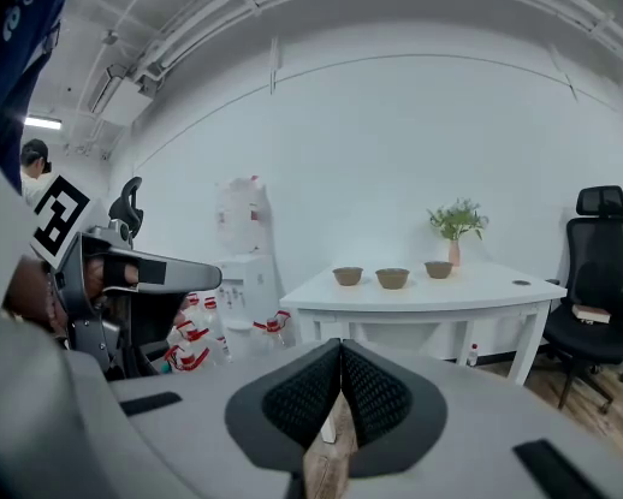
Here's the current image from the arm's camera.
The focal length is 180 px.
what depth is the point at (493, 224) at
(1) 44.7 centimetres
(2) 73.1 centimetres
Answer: (2)
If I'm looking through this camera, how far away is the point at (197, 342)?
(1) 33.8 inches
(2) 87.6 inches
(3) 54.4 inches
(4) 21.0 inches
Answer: (1)
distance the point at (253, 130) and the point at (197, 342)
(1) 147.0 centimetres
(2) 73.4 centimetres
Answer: (1)
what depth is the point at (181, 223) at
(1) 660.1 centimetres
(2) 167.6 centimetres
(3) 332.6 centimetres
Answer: (2)
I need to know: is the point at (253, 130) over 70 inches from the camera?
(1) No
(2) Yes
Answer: (1)
